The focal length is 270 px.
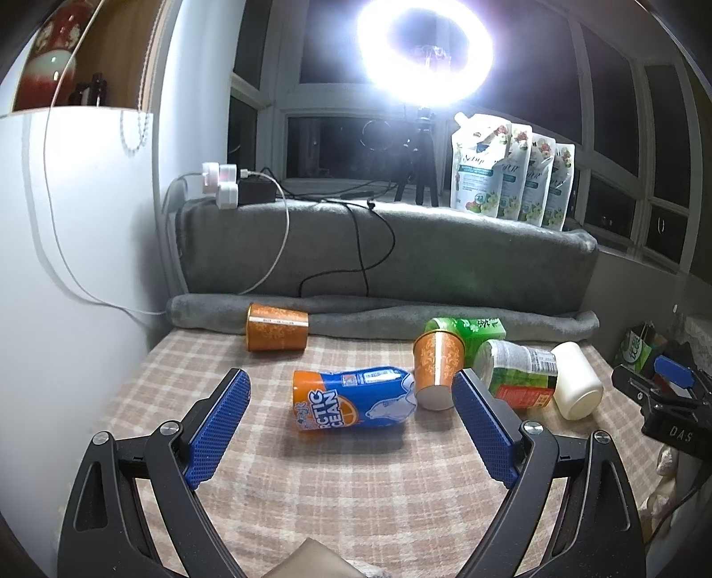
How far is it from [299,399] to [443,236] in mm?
316

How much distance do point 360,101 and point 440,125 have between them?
0.35 metres

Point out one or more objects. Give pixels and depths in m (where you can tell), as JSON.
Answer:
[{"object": "orange paper cup", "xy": [277, 328], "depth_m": 0.355}, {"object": "white wall", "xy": [96, 215]}, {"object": "blue-orange can", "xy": [354, 403], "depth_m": 0.246}]

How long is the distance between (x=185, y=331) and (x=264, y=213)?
0.789 ft

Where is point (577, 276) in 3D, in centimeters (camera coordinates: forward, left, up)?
(42.0, -46.6, 3.9)

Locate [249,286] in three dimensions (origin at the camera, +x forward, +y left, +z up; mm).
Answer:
(448, 174, 16)

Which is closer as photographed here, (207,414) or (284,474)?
(207,414)

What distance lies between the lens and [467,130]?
1.490ft

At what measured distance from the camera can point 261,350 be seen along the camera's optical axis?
1.211 feet

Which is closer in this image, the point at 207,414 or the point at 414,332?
the point at 207,414

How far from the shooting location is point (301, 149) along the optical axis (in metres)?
1.06

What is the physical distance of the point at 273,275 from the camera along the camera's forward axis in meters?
0.44

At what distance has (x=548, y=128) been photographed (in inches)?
35.44

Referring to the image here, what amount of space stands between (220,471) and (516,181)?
683 millimetres

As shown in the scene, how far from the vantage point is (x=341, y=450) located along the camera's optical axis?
9.73 inches

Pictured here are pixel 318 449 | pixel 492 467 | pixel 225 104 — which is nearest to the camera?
pixel 492 467

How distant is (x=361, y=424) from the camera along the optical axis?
10.02 inches

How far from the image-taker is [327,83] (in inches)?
34.55
